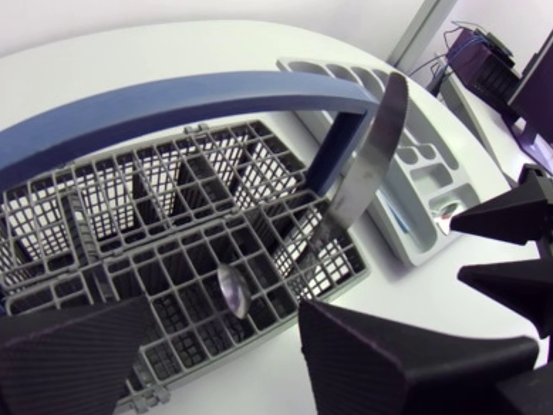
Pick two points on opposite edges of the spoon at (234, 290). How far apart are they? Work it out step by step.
Actual span ≈ 2.8 cm
Edges: (224, 265), (246, 316)
Span in the image = √((246 - 224)² + (316 - 265)²) = 56 px
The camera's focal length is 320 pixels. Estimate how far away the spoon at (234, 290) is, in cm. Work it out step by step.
Distance from the camera = focal length · actual span / span in the image = 320 · 2.8 / 56 = 16.0 cm
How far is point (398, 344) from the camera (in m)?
0.046
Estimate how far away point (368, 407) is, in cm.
4.5
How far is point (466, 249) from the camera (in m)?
0.434
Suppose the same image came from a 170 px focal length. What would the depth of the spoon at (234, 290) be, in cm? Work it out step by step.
Distance from the camera = focal length · actual span / span in the image = 170 · 2.8 / 56 = 8.5 cm
